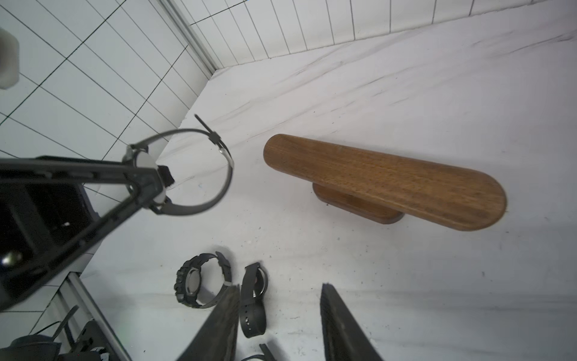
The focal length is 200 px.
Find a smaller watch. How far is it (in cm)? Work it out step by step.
Position in the image: (189, 280)
Opposite edges: (174, 284), (231, 277)
Size in pixels = √((231 − 174)² + (284 − 277)²) = 57 px
Real size ≈ 8.4 cm
Distance = focal length × real size ÷ size in pixels = 200 × 8.4 ÷ 57 = 29.5 cm
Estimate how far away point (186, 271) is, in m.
0.314
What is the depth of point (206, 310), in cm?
31.8
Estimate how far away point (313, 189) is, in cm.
31.7
